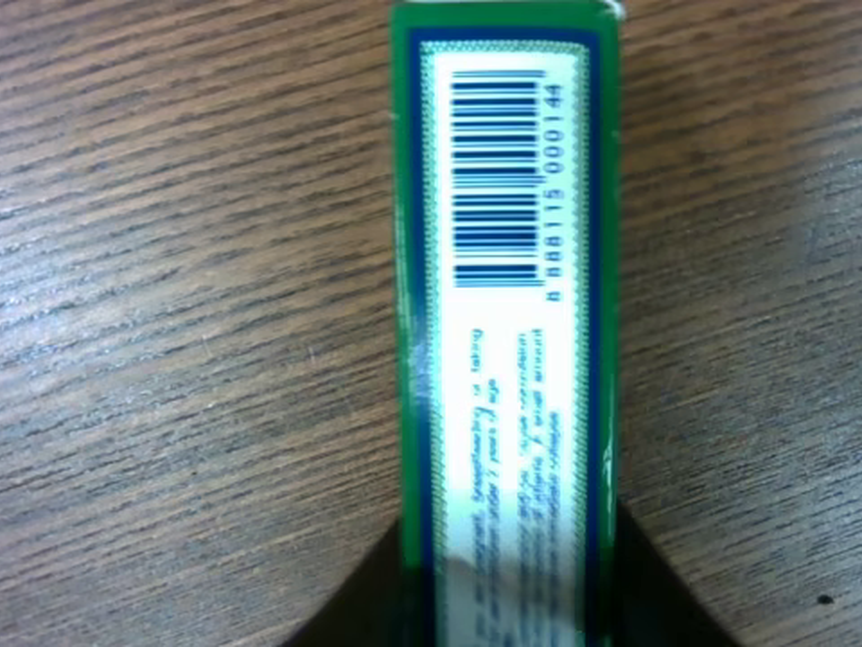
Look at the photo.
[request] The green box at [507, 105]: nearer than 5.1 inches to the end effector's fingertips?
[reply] Yes
